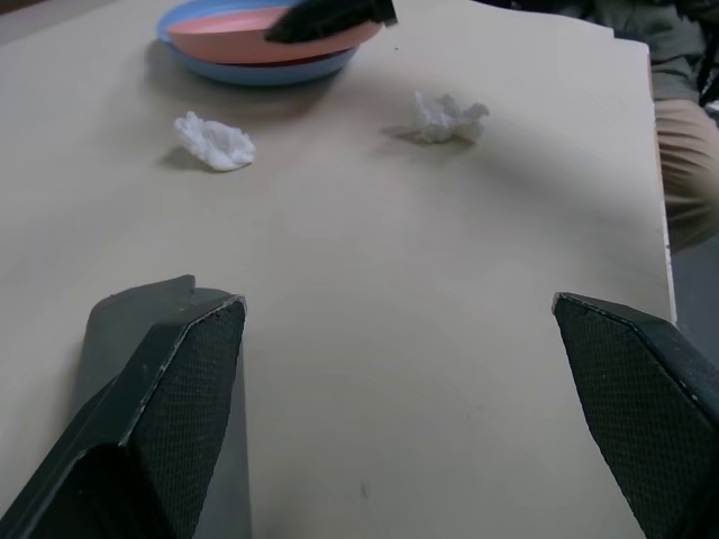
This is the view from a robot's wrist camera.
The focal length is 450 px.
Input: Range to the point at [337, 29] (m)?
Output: Somewhere near 0.326 meters.
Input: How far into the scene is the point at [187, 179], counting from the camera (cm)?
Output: The camera is 29.5 centimeters from the point at [187, 179].
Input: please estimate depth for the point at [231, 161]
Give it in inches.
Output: Close to 11.9 inches.
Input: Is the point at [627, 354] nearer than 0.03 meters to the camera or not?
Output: nope
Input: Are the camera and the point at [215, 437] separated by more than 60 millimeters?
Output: yep
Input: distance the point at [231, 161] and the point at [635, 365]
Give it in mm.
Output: Looks like 281 millimeters.
